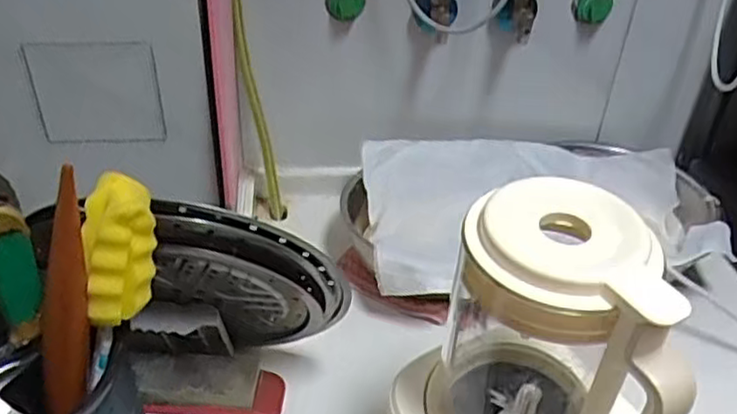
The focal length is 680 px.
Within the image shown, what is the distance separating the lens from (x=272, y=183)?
36.58 inches

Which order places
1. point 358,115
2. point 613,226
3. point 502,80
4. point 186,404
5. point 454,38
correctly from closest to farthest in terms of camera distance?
point 613,226 → point 186,404 → point 454,38 → point 502,80 → point 358,115

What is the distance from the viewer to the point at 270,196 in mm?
946

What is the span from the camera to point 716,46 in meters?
0.83

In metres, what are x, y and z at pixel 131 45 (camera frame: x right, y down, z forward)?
(-0.196, -0.133, 0.566)

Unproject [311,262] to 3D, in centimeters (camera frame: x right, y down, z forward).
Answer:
(-4.8, 4.7, 57.8)

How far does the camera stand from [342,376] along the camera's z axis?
0.73 meters

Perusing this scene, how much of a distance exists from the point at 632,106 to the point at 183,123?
649mm

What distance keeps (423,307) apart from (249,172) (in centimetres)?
30.1

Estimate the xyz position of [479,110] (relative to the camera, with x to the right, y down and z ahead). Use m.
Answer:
(0.168, -0.146, 1.034)

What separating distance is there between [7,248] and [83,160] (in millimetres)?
216

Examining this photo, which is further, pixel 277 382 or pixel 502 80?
pixel 502 80

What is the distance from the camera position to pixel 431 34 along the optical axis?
818 mm

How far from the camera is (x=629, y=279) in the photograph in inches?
15.52

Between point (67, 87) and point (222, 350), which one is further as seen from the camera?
point (222, 350)

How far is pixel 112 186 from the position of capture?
1.493 ft

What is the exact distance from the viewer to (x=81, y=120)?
0.61 metres

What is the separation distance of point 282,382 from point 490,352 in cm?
24.9

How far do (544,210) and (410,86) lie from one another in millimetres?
567

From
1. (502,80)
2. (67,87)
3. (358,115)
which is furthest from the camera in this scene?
(358,115)

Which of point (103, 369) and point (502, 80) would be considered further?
point (502, 80)

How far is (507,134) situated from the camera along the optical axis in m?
0.90

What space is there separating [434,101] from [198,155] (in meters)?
0.47
